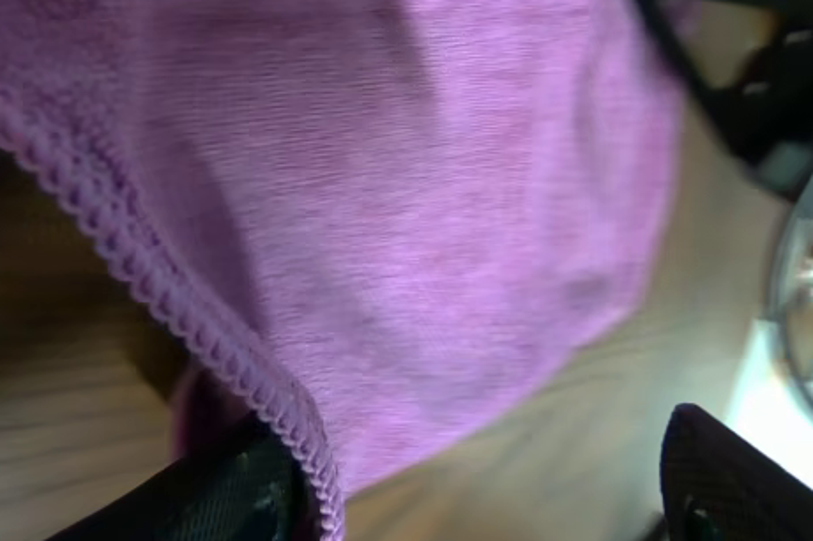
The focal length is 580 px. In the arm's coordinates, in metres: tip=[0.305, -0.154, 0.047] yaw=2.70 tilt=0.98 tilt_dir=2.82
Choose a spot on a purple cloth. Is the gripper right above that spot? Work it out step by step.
Purple cloth: pixel (336, 101)
Spot straight below the gripper: (259, 324)
Gap right in the picture: about 0.026 m
Gap up in the picture: about 0.045 m
Picture right, in the arm's axes = (cos(yaw), sin(yaw)) = (cos(2.70), sin(2.70)) = (-0.904, 0.427)
Picture up, in the arm's axes = (-sin(yaw), cos(yaw)) = (-0.427, -0.904)
Move = gap right * picture right + gap up * picture up = 0.026 * (-0.904, 0.427) + 0.045 * (-0.427, -0.904) = (-0.043, -0.030) m
Goal = tip + move = (0.305, -0.154) + (-0.043, -0.030) = (0.262, -0.184) m
Distance to move = sqrt((-0.043)^2 + (-0.030)^2) = 0.052 m
Lined up (within 0.02 m)? 0.052 >= 0.02, so no
